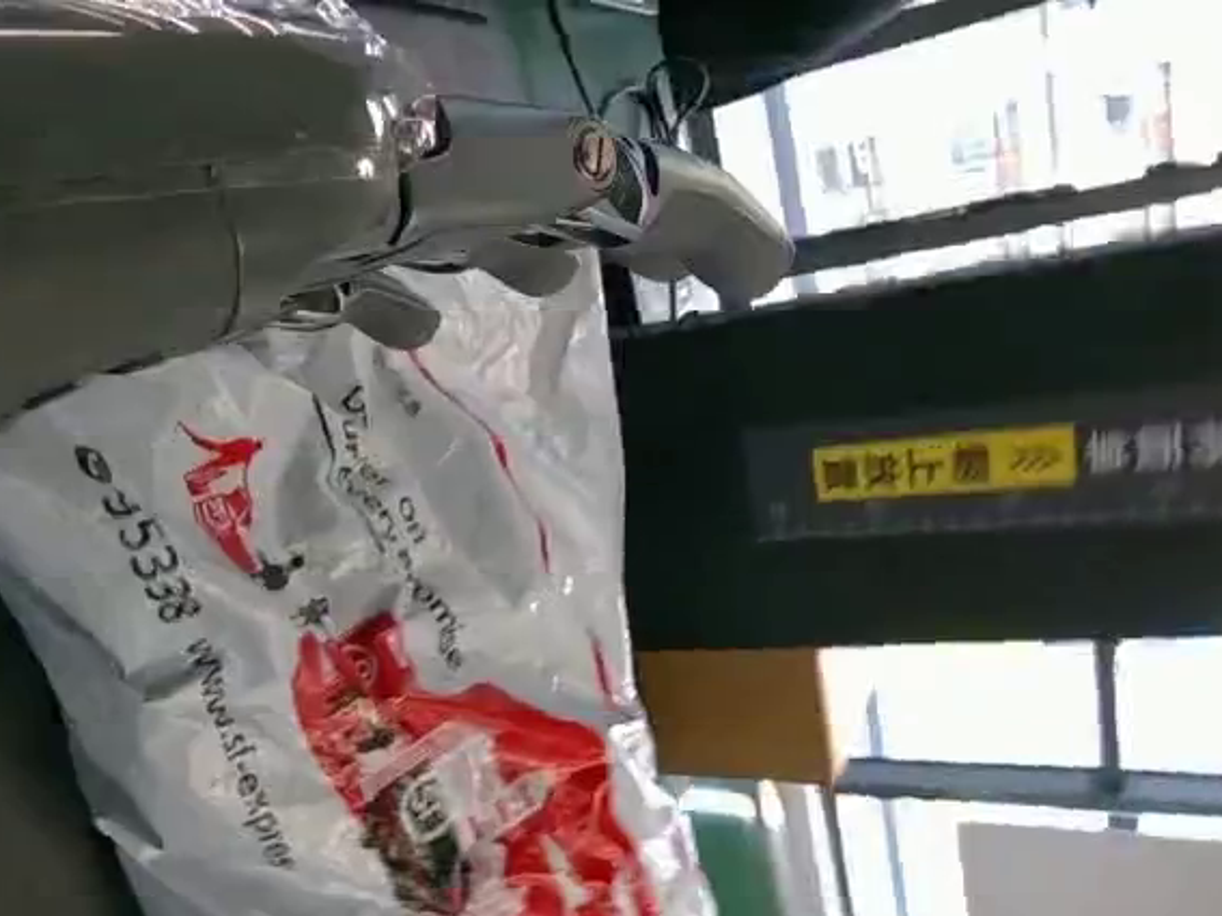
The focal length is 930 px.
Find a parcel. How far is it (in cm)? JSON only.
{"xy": [378, 712], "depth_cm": 18.0}
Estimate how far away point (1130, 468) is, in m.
0.29
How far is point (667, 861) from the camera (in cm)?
23.1
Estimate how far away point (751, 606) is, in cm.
36.1
